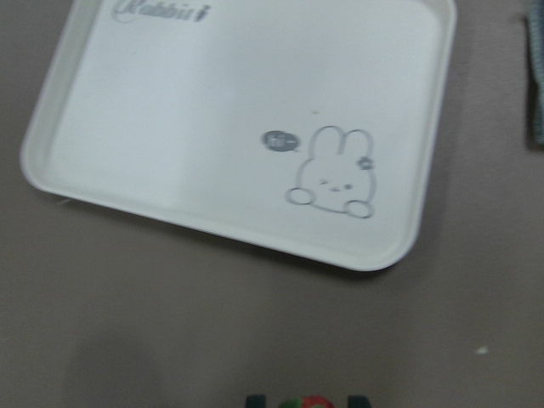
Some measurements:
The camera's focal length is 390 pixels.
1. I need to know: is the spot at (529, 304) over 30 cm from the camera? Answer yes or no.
No
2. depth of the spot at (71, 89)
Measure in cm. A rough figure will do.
Approx. 34 cm
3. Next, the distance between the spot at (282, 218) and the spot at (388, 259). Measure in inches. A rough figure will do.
Approx. 3 in
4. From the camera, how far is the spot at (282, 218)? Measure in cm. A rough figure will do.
Approx. 28 cm
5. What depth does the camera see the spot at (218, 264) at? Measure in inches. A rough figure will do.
Approx. 11 in
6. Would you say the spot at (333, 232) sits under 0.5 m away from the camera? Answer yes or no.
Yes
